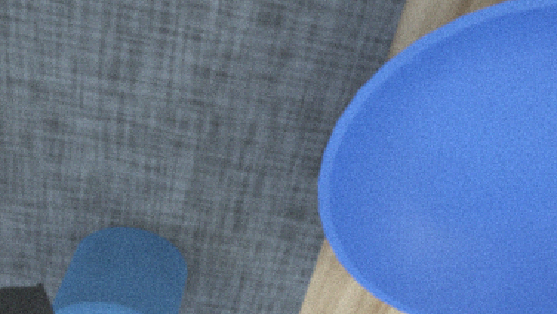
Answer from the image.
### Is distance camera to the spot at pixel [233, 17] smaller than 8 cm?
no

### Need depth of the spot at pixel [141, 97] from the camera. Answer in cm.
Estimated at 19.9 cm.

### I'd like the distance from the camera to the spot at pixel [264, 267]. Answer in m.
About 0.241 m from the camera.

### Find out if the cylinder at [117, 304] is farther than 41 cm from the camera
no

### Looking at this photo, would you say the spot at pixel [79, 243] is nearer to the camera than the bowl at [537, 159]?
no

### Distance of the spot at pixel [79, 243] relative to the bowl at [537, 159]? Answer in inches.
My estimate is 6.2 in.

